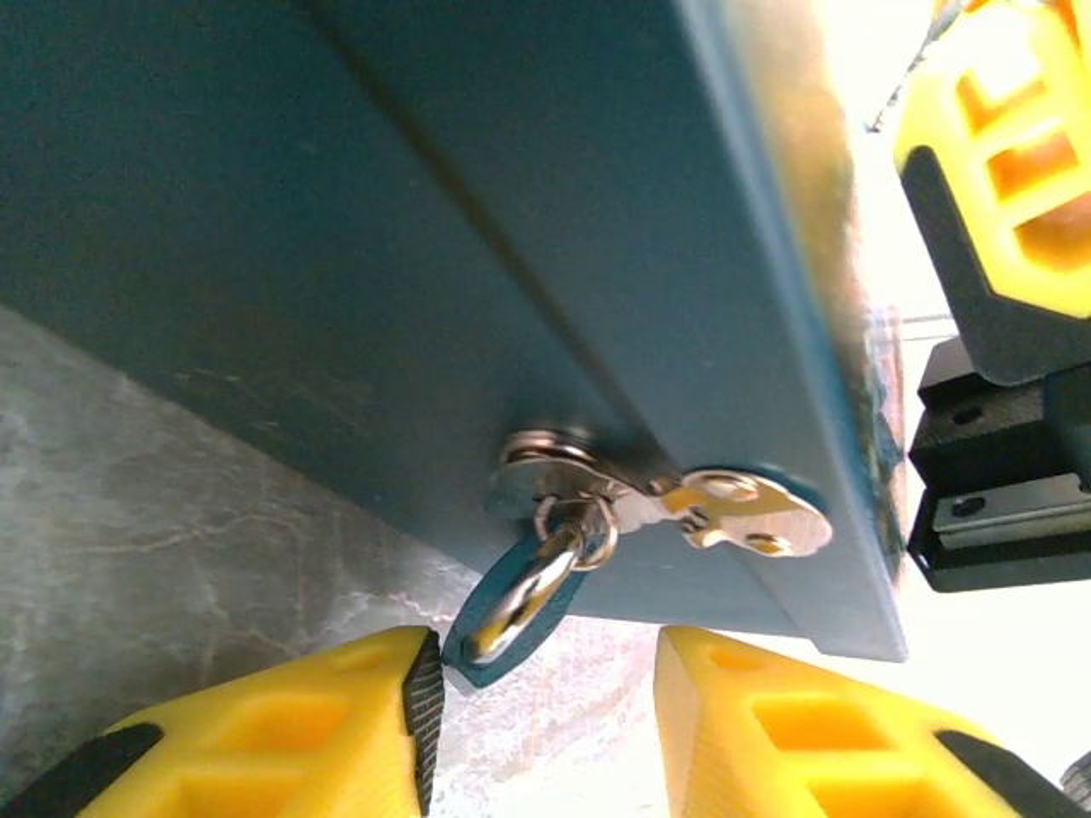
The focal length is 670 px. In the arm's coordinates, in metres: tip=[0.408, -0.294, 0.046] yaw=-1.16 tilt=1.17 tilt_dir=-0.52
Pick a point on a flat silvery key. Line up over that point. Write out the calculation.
Flat silvery key: at (750, 512)
Spot straight below the gripper: (374, 637)
Error right in the image ≈ -0.012 m, after correcting for the viewing angle (in raw pixels, the point is right of the landing spot)
Error up in the image ≈ 0.020 m
Image right, in the arm's axes = (cos(yaw), sin(yaw)) = (cos(-1.16), sin(-1.16)) = (0.399, -0.917)
Image up, in the arm's axes = (-sin(yaw), cos(yaw)) = (0.917, 0.399)
Move = error right × image right + error up × image up = -0.012 × (0.399, -0.917) + 0.020 × (0.917, 0.399) = (0.014, 0.019) m
Goal = tip + move = (0.408, -0.294) + (0.014, 0.019) = (0.422, -0.275) m
Distance to move = √(0.014² + 0.019²) = 0.024 m
Lined up before moving (within 0.02 m)? 0.024 ≥ 0.02, so no
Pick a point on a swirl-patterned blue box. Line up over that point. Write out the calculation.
Swirl-patterned blue box: at (341, 222)
Spot straight below the gripper: (374, 637)
Error right in the image ≈ -0.053 m
Error up in the image ≈ 0.042 m
Image right, in the arm's axes = (cos(yaw), sin(yaw)) = (cos(-1.16), sin(-1.16)) = (0.399, -0.917)
Image up, in the arm's axes = (-sin(yaw), cos(yaw)) = (0.917, 0.399)
Move = error right × image right + error up × image up = -0.053 × (0.399, -0.917) + 0.042 × (0.917, 0.399) = (0.017, 0.065) m
Goal = tip + move = (0.408, -0.294) + (0.017, 0.065) = (0.425, -0.229) m
Distance to move = √(0.017² + 0.065²) = 0.067 m
Lined up before moving (within 0.02 m)? 0.067 ≥ 0.02, so no
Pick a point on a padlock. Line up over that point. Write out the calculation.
Padlock: at (512, 614)
Spot straight below the gripper: (374, 637)
Error right in the image ≈ -0.015 m, after correcting for the viewing angle (in raw pixels, the point is right of the landing spot)
Error up in the image ≈ 0.009 m
Image right, in the arm's axes = (cos(yaw), sin(yaw)) = (cos(-1.16), sin(-1.16)) = (0.399, -0.917)
Image up, in the arm's axes = (-sin(yaw), cos(yaw)) = (0.917, 0.399)
Move = error right × image right + error up × image up = -0.015 × (0.399, -0.917) + 0.009 × (0.917, 0.399) = (0.002, 0.017) m
Goal = tip + move = (0.408, -0.294) + (0.002, 0.017) = (0.410, -0.277) m
Distance to move = √(0.002² + 0.017²) = 0.017 m
Lined up before moving (within 0.02 m)? 0.017 < 0.02, so yes
